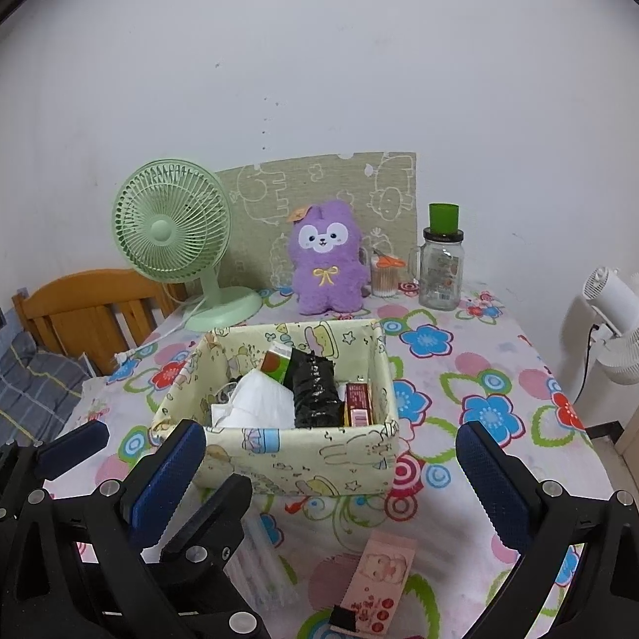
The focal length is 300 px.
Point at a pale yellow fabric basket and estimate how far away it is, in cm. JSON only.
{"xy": [303, 455], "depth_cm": 20.6}
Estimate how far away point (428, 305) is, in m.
0.532
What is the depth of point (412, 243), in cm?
60.5
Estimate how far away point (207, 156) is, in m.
0.532
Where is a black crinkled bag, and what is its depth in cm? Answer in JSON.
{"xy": [315, 389], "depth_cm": 28.2}
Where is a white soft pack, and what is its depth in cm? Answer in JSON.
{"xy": [259, 398], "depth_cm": 27.9}
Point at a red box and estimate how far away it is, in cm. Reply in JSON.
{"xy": [360, 403], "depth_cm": 27.0}
